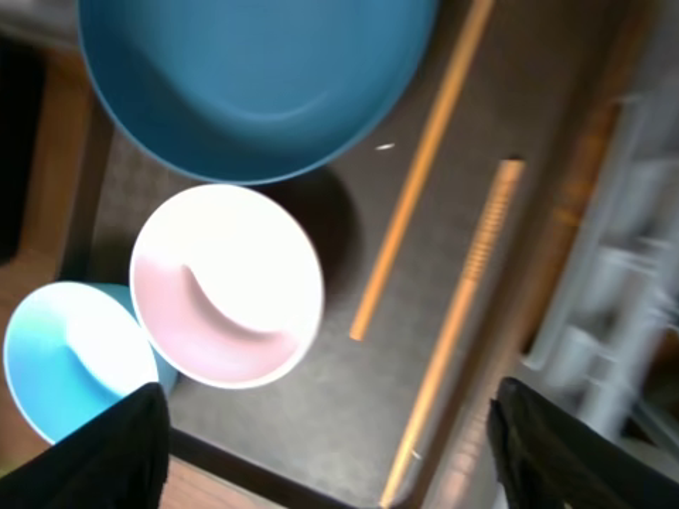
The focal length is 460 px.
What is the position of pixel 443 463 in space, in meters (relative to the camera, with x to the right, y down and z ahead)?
(0.066, 0.133, 0.295)

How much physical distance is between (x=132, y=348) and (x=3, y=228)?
0.426 ft

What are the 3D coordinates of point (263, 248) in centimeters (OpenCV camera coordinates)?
(-5.0, -0.4, 29.8)

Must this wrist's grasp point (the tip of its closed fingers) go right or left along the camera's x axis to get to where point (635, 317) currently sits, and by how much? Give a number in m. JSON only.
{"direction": "right", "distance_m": 0.122}

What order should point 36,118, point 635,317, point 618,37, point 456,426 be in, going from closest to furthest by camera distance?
point 635,317 → point 618,37 → point 456,426 → point 36,118

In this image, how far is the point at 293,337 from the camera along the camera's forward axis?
0.28m

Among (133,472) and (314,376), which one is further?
(314,376)

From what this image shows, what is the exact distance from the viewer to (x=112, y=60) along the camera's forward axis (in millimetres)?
267

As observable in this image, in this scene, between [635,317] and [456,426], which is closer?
[635,317]

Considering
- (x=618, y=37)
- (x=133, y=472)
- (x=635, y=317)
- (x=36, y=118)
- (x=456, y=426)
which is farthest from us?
(x=36, y=118)

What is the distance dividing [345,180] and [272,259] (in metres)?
0.07

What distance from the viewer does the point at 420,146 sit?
275mm

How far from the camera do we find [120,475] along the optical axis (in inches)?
2.76

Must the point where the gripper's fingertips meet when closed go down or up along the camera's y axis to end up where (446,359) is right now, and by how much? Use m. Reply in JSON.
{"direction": "down", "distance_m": 0.031}

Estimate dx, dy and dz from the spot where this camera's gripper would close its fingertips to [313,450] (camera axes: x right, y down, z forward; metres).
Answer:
(-0.014, 0.101, 0.221)

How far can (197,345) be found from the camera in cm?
29.2

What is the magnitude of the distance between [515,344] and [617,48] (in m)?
0.17

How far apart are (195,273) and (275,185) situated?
8.3cm

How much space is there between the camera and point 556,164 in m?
0.26

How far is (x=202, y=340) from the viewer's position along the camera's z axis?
11.73 inches

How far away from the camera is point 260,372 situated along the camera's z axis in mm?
271

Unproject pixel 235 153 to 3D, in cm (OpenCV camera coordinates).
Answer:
(-6.4, -6.2, 28.0)

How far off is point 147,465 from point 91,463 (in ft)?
0.06

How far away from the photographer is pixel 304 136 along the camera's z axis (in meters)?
0.28

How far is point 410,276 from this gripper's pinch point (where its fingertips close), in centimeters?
19.8

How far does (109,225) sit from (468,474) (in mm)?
296

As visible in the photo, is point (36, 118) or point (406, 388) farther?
point (36, 118)
